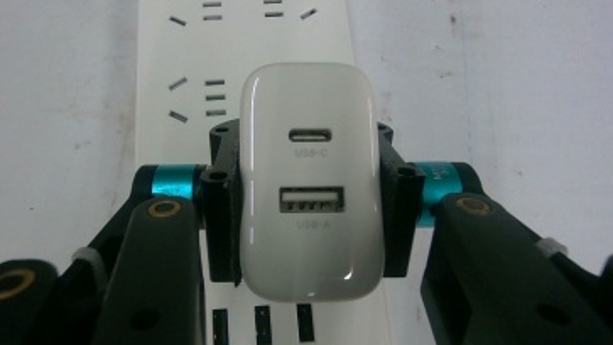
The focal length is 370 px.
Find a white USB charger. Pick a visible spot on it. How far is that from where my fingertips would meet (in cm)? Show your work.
Where the fingertips would meet: at (297, 191), depth: about 11.2 cm
White USB charger: at (308, 185), depth: about 8.8 cm
Ahead = object depth - fingertip depth = 8.8 - 11.2 = -2.4 cm
Right of the fingertips: about 0.1 cm
Down from the fingertips: about -0.3 cm
Distance = sqrt(ahead^2 + right^2 + down^2) = sqrt((-2.4)^2 + 0.1^2 + (-0.3)^2) = 2.4 cm
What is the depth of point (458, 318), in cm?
6.6
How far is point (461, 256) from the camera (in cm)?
6.4
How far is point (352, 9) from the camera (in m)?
0.19
